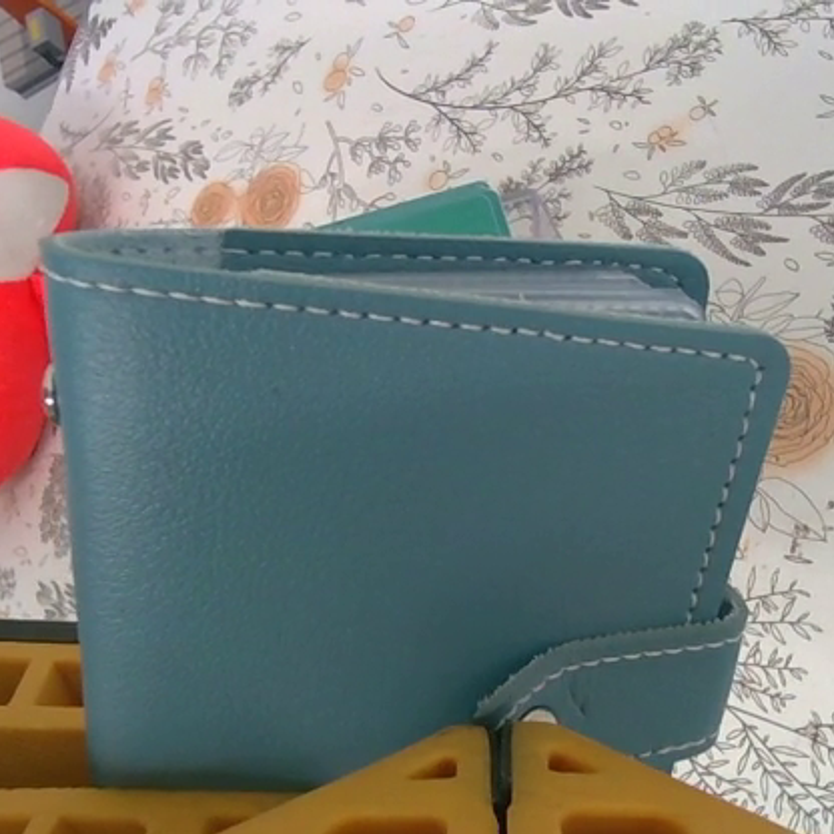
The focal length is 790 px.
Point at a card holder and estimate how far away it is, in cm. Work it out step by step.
Location: (391, 502)
Opposite edges: (71, 509), (746, 509)
Size in pixels = 746 - 71 = 675 px
True size: about 7.2 cm
Depth = focal length * true size / size in pixels = 790 * 7.2 / 675 = 8.4 cm
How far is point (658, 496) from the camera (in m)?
0.086
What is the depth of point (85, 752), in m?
0.095
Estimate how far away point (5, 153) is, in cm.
39.2
